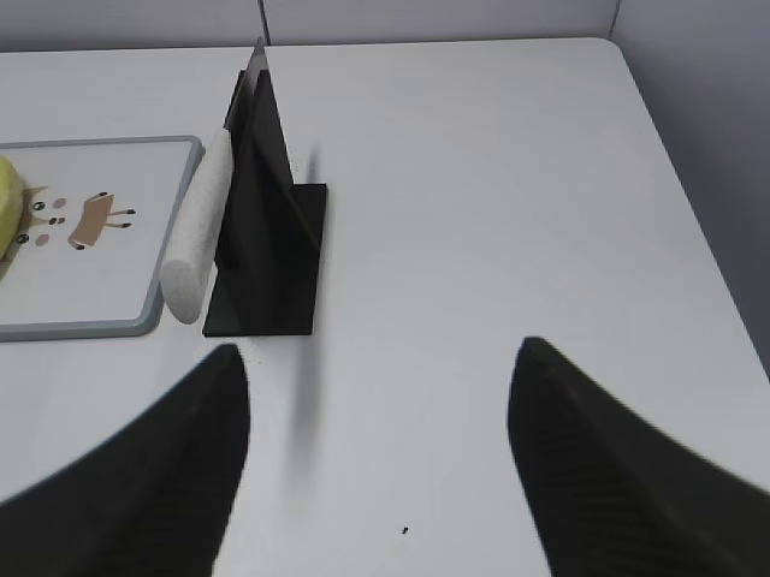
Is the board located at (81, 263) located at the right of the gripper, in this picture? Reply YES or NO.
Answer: NO
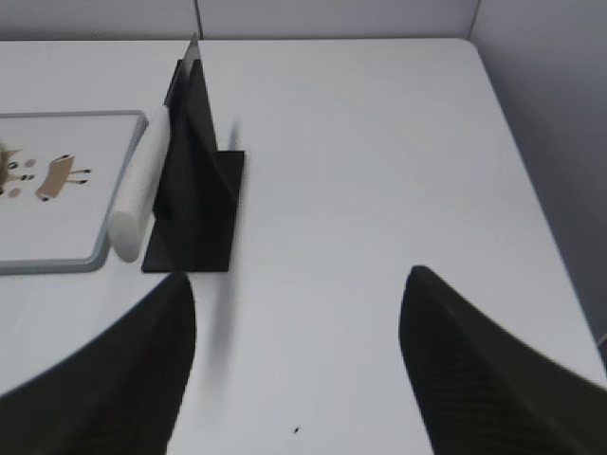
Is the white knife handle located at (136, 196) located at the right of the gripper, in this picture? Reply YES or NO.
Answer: NO
